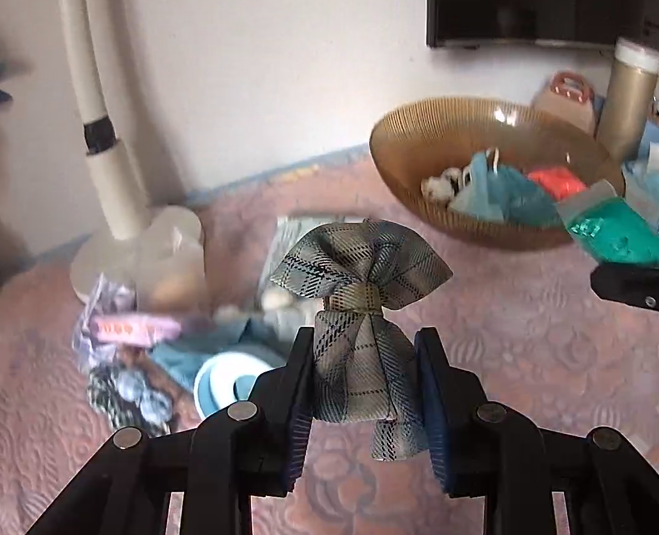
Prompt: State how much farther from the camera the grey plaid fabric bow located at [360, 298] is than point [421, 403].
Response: 2.5cm

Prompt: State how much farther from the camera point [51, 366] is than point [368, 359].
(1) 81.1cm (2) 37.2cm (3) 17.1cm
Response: 3

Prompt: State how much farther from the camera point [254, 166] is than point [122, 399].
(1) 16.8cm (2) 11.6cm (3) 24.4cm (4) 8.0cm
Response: 3

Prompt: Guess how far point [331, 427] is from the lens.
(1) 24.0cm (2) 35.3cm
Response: 1

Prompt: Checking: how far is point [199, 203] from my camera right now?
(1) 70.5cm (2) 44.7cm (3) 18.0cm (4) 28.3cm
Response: 2

